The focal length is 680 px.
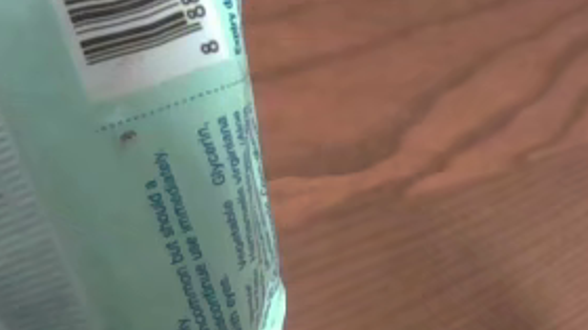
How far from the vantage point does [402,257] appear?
248 mm

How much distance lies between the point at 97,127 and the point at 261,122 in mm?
142

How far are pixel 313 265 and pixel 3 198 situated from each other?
16.2 cm

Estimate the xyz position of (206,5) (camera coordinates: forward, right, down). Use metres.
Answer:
(0.075, -0.010, -0.018)

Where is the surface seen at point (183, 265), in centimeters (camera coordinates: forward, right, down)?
(7.1, -1.2, 1.1)

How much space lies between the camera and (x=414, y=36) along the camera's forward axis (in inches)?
10.15

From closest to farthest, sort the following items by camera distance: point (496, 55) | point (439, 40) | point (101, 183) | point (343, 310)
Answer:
point (101, 183)
point (343, 310)
point (439, 40)
point (496, 55)

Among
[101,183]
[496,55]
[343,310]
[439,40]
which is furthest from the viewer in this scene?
[496,55]

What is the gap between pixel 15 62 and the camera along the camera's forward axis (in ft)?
0.219

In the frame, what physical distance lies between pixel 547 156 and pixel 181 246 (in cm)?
26.2

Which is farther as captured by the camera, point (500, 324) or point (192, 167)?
point (500, 324)

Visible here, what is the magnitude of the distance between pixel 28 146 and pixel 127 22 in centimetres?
1.7

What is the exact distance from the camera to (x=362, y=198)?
23.6 centimetres

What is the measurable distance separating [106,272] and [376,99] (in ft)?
0.603

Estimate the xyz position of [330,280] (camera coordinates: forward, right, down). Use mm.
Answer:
(226, 11, 37)

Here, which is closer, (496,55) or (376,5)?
(376,5)

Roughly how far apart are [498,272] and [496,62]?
0.269ft

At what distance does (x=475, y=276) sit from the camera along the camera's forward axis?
0.273m

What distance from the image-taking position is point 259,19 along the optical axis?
0.696 feet

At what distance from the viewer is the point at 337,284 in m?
0.227

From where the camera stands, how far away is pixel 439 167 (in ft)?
0.862

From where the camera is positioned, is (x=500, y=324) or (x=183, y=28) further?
(x=500, y=324)

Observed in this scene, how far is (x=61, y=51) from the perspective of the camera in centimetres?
6.8
